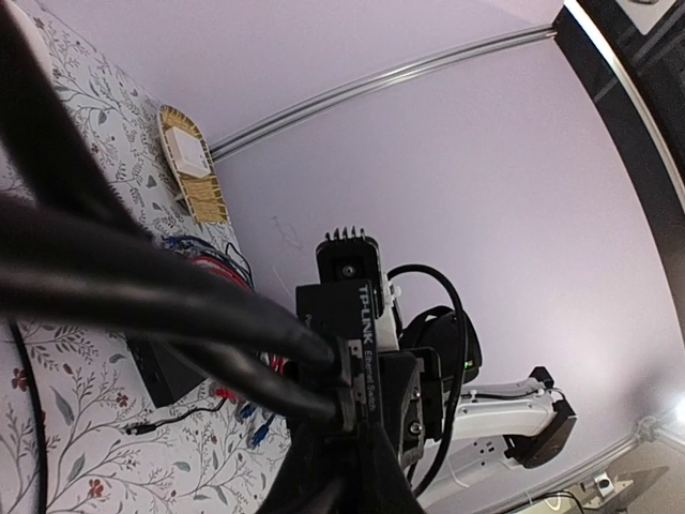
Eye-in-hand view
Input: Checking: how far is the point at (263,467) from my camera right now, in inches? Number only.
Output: 17.4
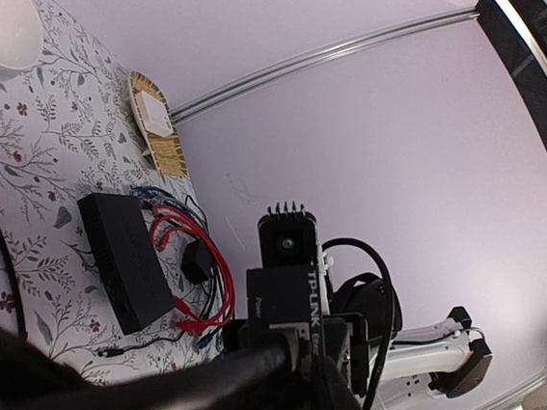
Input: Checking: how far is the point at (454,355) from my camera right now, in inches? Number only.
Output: 13.1
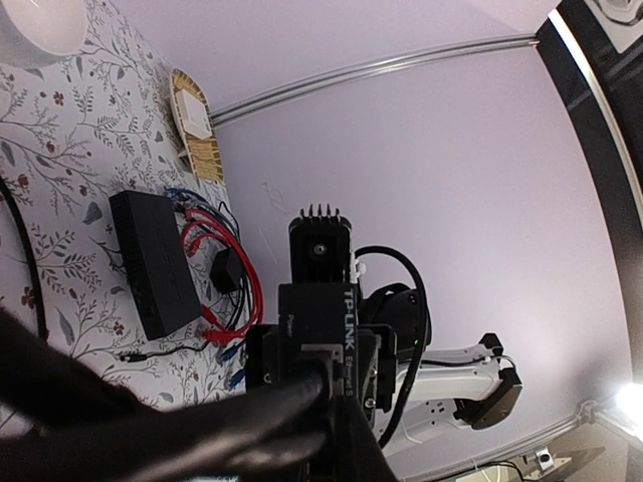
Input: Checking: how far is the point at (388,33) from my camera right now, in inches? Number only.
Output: 26.6
